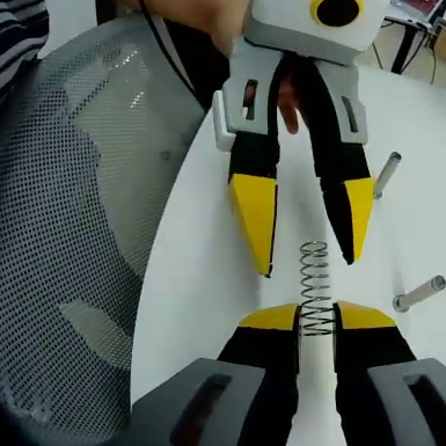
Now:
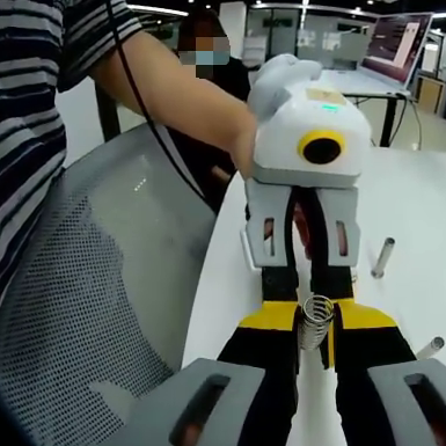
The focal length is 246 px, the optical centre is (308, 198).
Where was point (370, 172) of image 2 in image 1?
[377, 92]
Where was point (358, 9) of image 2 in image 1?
out of view
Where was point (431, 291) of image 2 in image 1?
[430, 225]
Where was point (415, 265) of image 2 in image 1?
[416, 193]
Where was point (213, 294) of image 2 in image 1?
[190, 195]
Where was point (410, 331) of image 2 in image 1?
[405, 264]
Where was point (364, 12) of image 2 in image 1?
out of view
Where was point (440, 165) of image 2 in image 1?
out of view
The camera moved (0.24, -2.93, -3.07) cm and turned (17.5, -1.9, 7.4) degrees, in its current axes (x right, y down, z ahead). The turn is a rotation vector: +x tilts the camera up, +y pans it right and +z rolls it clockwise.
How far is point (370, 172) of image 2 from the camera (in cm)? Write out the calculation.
In image 1: (377, 92)
Lens distortion: too large to triangulate
Depth ≈ 51.2 cm
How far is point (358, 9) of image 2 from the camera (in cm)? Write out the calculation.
In image 1: out of view, so can't triangulate
Depth ≈ 415.5 cm
